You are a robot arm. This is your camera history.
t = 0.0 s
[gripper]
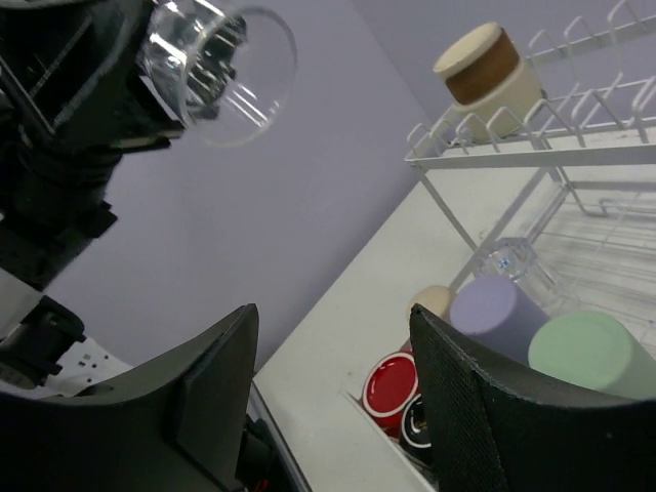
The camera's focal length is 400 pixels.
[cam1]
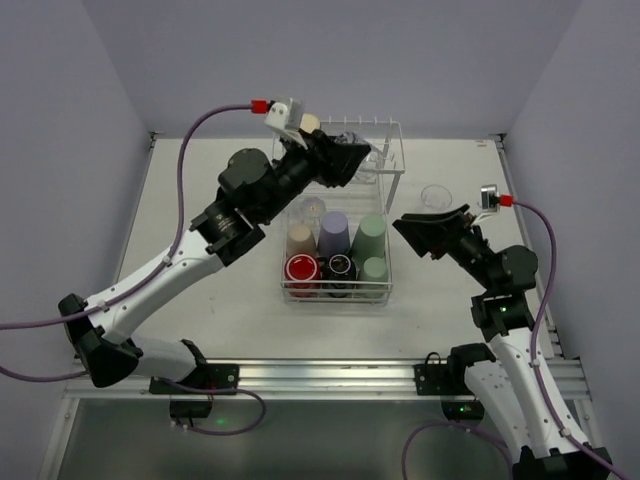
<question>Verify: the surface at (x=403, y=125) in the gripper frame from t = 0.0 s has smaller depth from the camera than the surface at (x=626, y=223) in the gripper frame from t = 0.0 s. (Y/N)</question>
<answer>N</answer>
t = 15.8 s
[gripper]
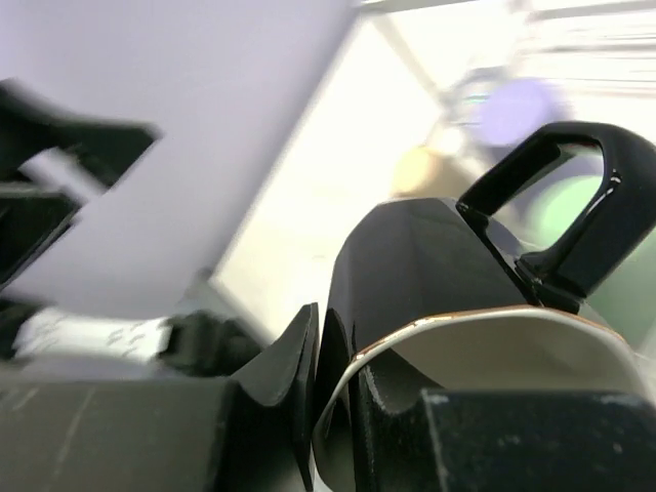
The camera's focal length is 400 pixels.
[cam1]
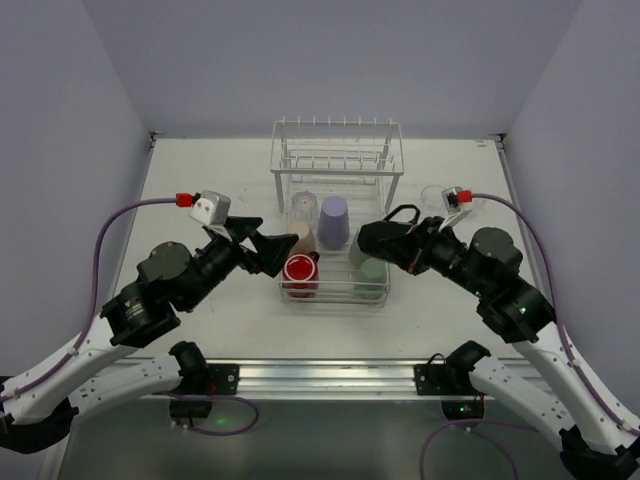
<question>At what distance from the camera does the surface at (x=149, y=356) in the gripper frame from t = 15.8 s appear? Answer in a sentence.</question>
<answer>The depth is 52.3cm.</answer>
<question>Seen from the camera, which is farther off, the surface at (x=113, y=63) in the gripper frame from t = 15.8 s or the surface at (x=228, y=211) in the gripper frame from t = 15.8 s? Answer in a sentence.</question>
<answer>The surface at (x=228, y=211) in the gripper frame from t = 15.8 s is further.</answer>
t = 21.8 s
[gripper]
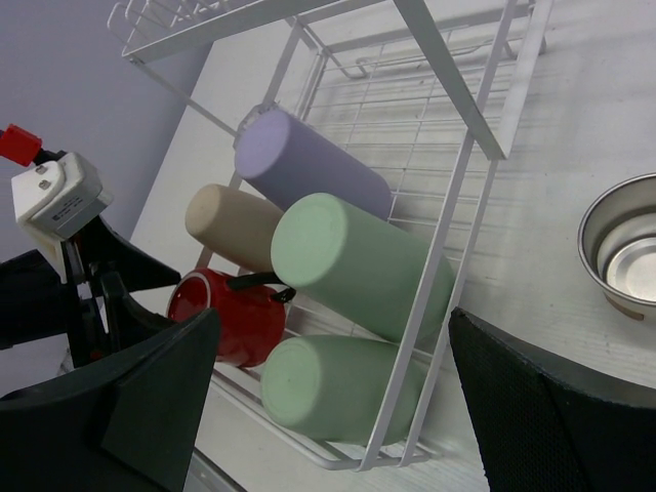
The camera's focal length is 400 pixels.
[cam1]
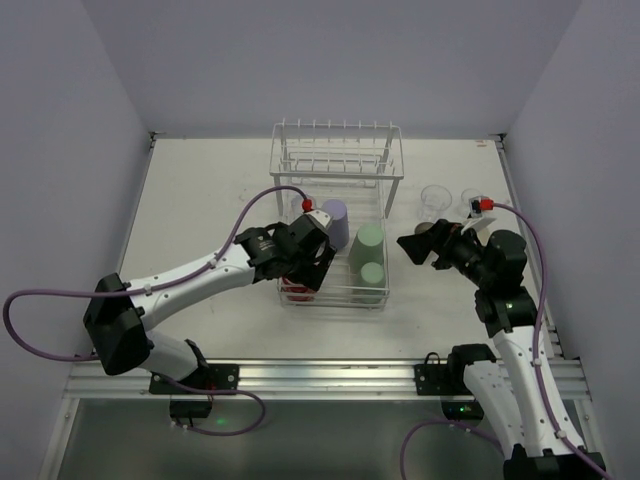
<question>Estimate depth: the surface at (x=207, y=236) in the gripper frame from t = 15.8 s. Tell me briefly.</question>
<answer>Maybe 82.6cm.</answer>
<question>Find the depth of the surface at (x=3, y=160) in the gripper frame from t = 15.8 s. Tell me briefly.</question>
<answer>Maybe 27.1cm.</answer>
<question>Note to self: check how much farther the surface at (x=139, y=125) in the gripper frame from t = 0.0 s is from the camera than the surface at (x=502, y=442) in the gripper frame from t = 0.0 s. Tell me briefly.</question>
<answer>Close to 16.6cm.</answer>
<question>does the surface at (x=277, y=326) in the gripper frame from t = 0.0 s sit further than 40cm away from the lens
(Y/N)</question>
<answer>Y</answer>
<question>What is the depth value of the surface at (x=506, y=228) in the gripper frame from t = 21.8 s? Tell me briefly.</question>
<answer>Maybe 34.8cm.</answer>
